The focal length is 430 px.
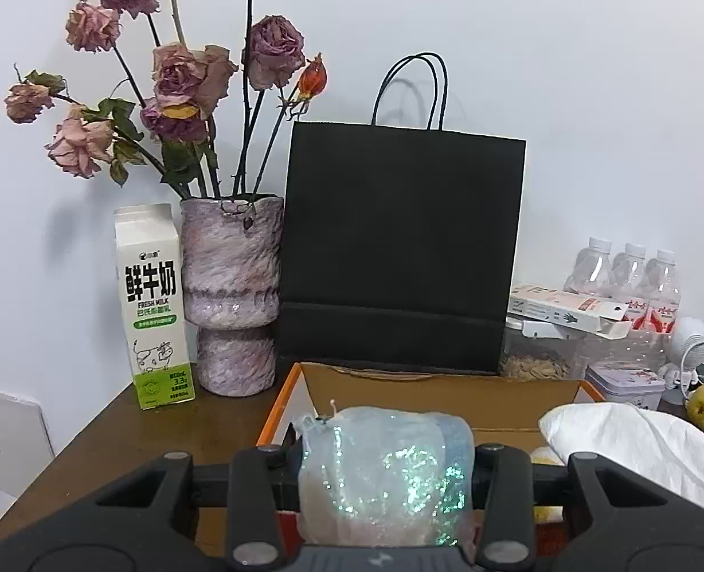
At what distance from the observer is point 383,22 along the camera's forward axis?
1.622 ft

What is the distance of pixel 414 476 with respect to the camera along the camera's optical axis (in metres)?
0.092

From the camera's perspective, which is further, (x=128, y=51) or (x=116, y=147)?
(x=128, y=51)

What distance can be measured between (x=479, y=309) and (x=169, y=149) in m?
0.388

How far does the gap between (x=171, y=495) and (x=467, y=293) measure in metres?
0.413

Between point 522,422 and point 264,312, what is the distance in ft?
1.056

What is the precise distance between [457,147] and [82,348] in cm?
67.2

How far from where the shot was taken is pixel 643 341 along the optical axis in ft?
1.668

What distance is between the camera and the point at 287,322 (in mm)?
478

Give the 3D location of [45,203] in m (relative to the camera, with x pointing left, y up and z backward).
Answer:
(0.525, 0.152, -0.586)

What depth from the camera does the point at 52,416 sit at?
688 millimetres

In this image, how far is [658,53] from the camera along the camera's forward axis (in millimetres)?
457

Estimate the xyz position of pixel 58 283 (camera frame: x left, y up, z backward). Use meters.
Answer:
(0.510, 0.016, -0.617)

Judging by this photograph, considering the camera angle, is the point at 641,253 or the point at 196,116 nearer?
the point at 196,116

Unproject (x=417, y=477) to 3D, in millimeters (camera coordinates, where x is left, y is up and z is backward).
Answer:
(-15, -44, -92)

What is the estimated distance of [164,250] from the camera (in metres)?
0.438

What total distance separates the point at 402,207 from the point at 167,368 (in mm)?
323

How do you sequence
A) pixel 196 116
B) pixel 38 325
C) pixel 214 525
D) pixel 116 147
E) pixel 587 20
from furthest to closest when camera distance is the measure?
pixel 38 325 → pixel 587 20 → pixel 116 147 → pixel 196 116 → pixel 214 525

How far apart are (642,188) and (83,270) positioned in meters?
0.877

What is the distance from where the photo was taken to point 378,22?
49.5 centimetres

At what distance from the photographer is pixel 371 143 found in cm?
43.7

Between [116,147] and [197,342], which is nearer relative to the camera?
[116,147]

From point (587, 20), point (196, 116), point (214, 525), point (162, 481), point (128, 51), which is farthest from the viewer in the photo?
point (128, 51)
